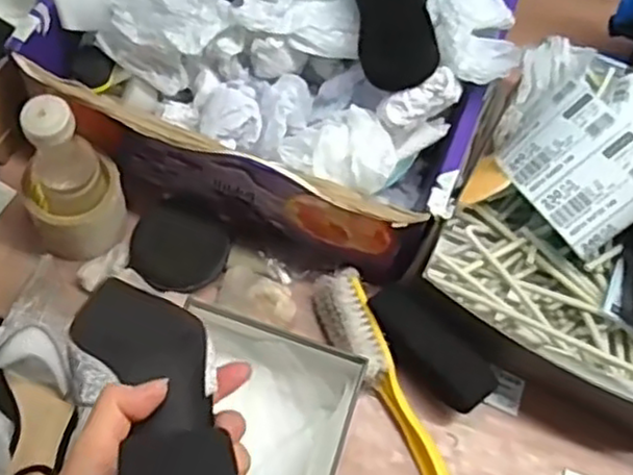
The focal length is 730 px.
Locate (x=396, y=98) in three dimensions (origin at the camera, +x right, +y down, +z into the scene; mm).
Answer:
(63, -116, 614)

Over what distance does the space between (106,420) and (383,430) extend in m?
0.36

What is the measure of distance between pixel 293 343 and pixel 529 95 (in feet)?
1.10

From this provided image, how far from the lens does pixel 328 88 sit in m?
0.66

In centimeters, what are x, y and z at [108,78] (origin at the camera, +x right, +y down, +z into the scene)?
(-20.3, -15.4, 68.8)

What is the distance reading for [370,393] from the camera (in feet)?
2.22

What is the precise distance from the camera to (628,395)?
0.63 meters

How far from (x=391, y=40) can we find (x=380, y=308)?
0.25 metres

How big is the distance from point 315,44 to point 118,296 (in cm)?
29.9

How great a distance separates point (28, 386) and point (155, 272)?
154 millimetres

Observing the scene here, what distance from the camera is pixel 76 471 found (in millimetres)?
339

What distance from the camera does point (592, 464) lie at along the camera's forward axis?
2.241 ft

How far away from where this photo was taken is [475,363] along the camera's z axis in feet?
2.17

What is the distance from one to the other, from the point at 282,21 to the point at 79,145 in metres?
0.21

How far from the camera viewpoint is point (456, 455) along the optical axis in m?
0.67

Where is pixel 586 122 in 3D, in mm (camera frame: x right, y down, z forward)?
(232, -101, 666)

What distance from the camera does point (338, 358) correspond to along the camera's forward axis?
604 mm

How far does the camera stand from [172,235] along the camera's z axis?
2.240 ft
